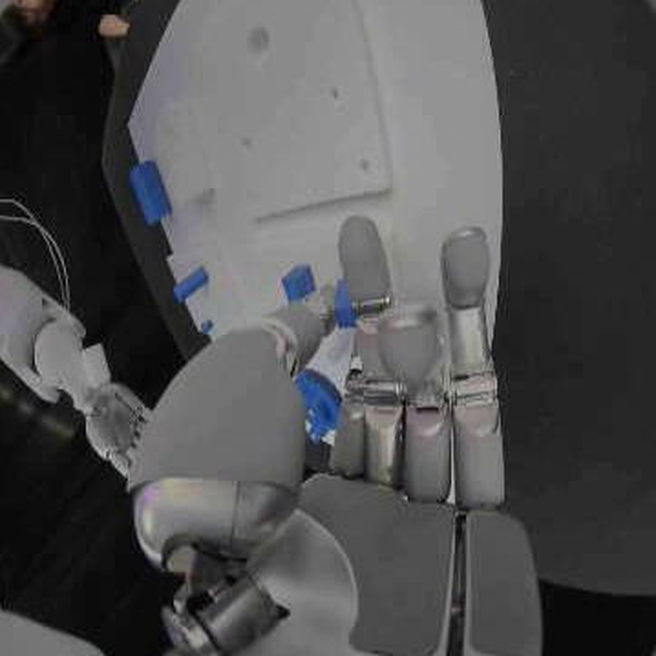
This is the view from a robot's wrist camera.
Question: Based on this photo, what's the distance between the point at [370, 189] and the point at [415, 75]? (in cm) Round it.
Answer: Roughly 5 centimetres.

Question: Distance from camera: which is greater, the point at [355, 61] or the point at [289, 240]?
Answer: The point at [289, 240].

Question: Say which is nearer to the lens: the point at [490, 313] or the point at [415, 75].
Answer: The point at [415, 75].

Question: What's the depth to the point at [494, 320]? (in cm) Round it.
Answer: Roughly 13 centimetres.

